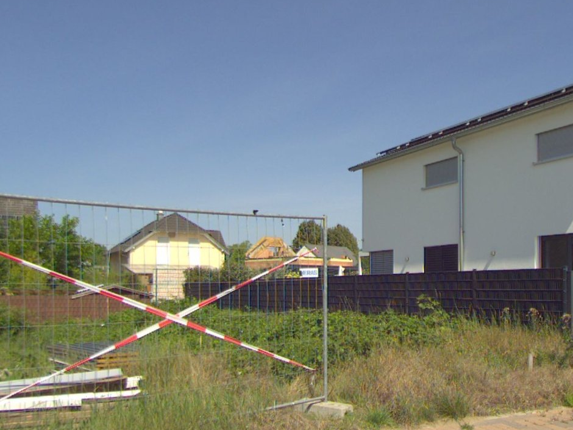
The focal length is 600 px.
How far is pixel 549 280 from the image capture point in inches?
437

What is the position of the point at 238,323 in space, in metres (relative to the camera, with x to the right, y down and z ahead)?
(-1.29, 2.87, 16.42)

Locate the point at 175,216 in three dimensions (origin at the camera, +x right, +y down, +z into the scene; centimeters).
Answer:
(-978, 19, 5469)

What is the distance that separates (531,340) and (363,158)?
1219 cm

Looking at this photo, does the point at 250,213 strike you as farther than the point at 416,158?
No

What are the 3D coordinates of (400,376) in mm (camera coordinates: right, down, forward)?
(1200, 1626, 6097)

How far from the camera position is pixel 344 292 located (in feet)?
59.1

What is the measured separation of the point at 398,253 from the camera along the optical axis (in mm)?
19612

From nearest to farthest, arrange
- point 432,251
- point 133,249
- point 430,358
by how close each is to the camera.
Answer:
point 430,358 → point 432,251 → point 133,249

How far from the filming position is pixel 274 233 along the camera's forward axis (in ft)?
199

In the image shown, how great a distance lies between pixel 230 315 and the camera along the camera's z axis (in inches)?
802

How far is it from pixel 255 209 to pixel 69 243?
34.6 meters

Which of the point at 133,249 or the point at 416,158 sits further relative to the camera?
the point at 133,249

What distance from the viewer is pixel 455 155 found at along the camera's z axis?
17.4m

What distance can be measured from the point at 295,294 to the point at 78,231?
22177 millimetres

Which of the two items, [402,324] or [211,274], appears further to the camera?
[211,274]

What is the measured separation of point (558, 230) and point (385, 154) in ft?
24.5

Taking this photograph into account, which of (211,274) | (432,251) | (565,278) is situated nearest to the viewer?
(565,278)

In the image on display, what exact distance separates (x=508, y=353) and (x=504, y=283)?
3.78 meters

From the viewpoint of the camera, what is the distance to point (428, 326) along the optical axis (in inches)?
392

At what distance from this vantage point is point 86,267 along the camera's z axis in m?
37.1

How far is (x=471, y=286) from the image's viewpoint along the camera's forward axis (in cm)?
1305

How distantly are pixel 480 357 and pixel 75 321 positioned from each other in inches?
806
